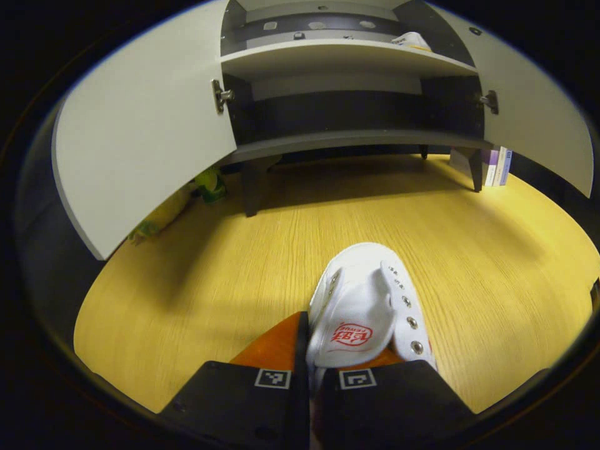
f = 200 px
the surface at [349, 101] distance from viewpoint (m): 0.42
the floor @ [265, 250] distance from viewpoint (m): 0.27
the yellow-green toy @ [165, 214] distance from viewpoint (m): 0.35
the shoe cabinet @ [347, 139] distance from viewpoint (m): 0.24
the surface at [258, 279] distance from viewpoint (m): 0.23
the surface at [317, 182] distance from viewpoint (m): 0.41
